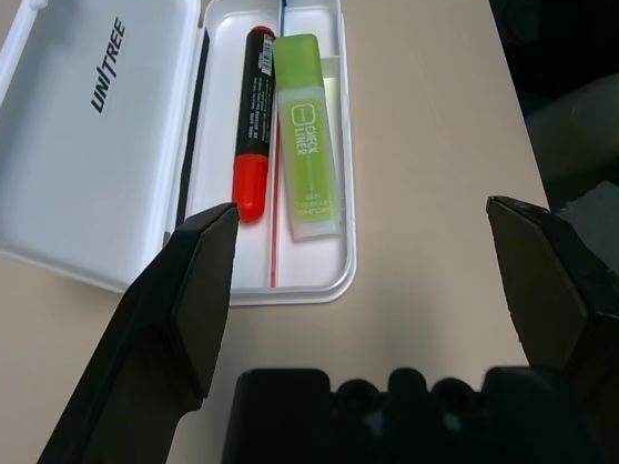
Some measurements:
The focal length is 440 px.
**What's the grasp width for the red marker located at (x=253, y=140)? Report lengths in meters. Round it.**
around 0.02 m

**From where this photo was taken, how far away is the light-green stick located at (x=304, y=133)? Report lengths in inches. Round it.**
around 9 in

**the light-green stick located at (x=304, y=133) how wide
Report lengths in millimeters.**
around 26 mm

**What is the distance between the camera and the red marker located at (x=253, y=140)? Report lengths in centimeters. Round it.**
around 23 cm

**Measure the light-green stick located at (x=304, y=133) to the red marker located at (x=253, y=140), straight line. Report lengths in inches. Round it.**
around 1 in

